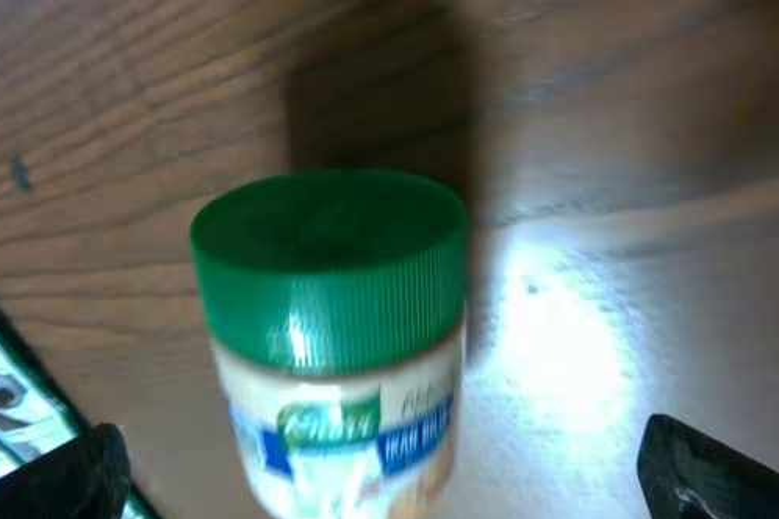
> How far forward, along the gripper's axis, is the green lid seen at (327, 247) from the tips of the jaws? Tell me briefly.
Roughly 2.8 cm ahead of the tips.
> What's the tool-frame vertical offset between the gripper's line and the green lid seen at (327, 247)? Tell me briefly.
Target offset 3.3 cm up.
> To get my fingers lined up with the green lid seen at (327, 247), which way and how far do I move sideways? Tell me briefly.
Best guess: 1.0 cm left.
